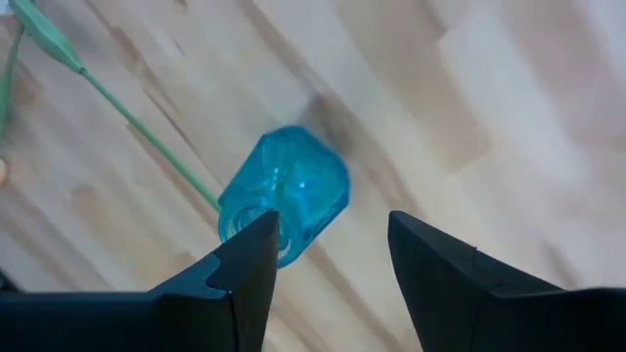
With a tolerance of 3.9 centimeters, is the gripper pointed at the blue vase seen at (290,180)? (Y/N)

Y

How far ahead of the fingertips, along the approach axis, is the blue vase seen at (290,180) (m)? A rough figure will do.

Close to 0.08 meters.

